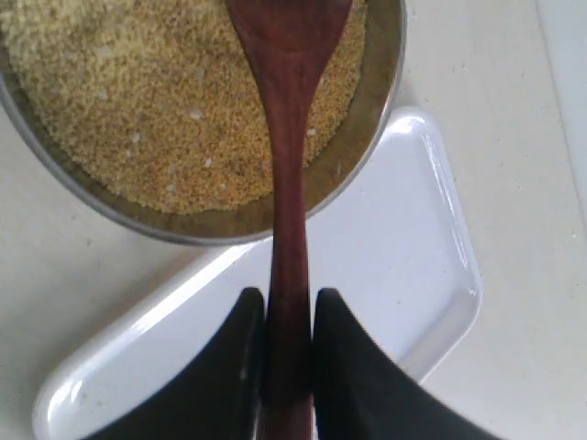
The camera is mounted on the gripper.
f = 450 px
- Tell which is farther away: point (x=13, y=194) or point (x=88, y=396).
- point (x=88, y=396)
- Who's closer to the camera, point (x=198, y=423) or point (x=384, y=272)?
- point (x=198, y=423)
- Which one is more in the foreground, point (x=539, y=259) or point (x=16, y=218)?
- point (x=16, y=218)
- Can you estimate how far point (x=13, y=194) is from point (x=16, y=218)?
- 9 mm
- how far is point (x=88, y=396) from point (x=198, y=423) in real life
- 171 mm
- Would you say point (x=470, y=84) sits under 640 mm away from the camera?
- yes
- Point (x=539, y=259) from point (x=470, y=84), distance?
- 197 mm
